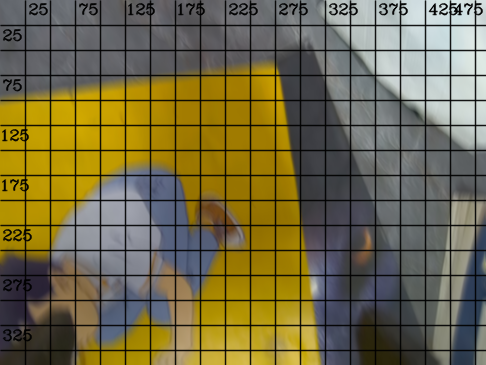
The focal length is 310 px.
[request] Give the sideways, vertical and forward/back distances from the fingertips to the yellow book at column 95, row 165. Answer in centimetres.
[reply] Shift 3.9 centimetres to the left, 3.3 centimetres up and 3.7 centimetres forward.
